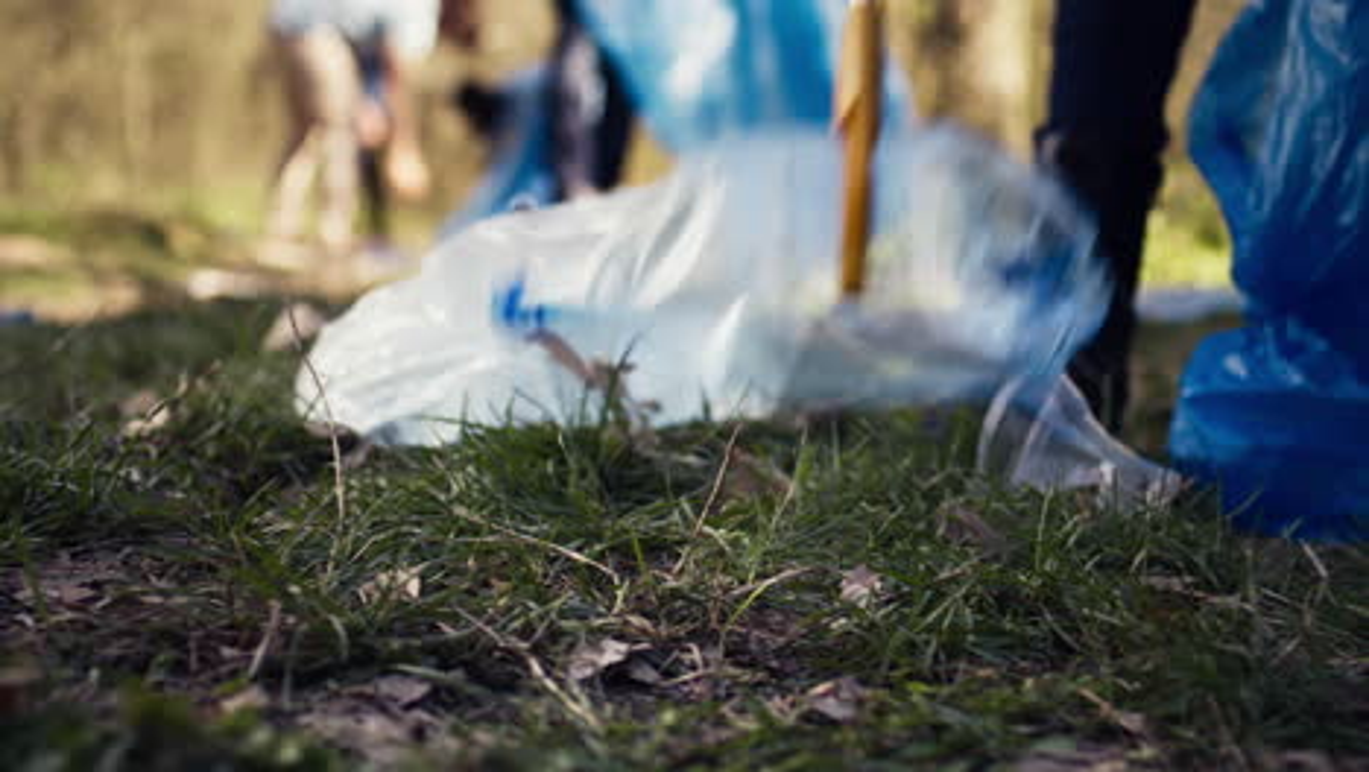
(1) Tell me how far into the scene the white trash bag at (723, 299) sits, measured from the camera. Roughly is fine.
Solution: Roughly 1.8 metres
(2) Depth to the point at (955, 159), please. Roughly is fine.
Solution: Roughly 1.8 metres
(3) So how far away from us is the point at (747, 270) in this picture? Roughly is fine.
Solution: Roughly 1.8 metres
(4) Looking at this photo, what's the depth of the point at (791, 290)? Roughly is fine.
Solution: Roughly 1.8 metres
